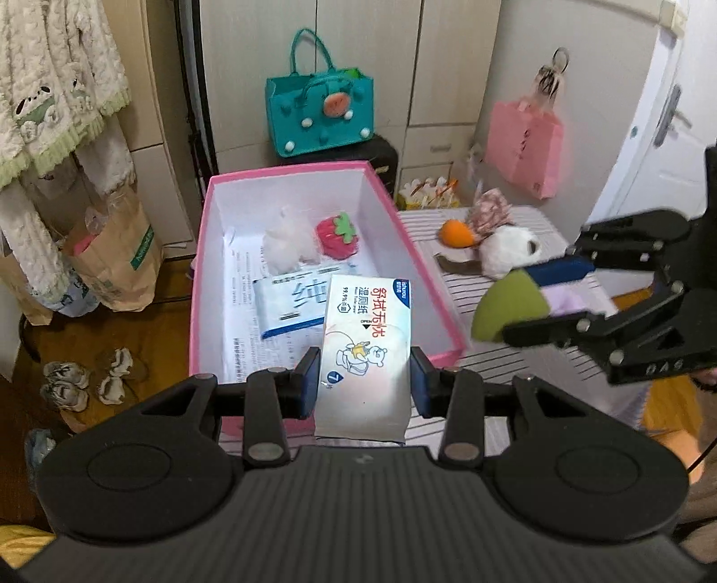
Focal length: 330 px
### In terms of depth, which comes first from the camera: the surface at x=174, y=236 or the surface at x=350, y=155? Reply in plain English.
Looks like the surface at x=350, y=155.

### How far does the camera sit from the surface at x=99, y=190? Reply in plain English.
Roughly 32.3 in.

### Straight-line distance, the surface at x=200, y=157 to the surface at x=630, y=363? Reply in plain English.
approx 49.6 in

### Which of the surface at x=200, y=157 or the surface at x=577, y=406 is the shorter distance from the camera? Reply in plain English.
The surface at x=577, y=406 sits closer.

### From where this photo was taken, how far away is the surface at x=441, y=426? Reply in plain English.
It's 11.8 in away.

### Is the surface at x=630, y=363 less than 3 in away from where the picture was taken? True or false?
false

